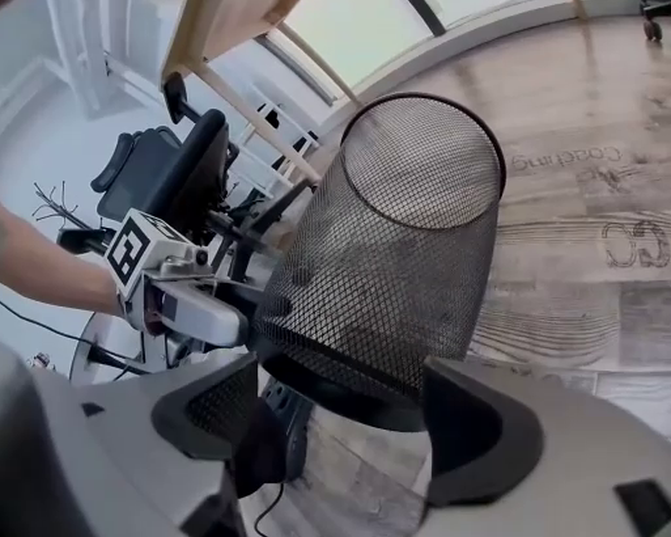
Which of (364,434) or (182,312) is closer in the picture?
(182,312)

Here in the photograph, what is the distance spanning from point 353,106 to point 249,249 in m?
1.10

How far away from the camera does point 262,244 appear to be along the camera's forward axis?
0.64 m

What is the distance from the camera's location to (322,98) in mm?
1281

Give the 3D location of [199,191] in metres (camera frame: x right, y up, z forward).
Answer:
(-0.378, 0.211, 0.466)

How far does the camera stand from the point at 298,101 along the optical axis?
1.17m

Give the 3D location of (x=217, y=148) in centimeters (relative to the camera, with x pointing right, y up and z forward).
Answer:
(-32.4, 32.8, 44.8)

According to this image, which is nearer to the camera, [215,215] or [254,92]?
[215,215]

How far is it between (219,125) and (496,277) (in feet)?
2.21

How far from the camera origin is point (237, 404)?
66 mm

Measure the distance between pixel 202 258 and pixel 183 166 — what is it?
0.34 m

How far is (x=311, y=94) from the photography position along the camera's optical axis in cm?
122.7

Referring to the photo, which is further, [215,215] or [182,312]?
[215,215]

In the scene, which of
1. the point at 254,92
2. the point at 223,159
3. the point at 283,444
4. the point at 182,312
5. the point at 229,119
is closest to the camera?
the point at 182,312

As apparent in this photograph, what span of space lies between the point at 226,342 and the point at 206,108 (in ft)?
6.62

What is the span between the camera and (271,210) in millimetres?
735

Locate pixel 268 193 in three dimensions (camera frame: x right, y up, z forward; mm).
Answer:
(-513, 578, 1426)

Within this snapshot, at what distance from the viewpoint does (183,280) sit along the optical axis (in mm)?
164

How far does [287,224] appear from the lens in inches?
36.54

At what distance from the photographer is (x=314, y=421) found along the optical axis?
33.1cm

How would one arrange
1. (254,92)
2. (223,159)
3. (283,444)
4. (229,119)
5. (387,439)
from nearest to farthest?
(387,439) < (283,444) < (223,159) < (254,92) < (229,119)

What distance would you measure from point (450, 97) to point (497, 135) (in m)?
0.31

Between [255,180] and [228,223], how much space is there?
1336 millimetres
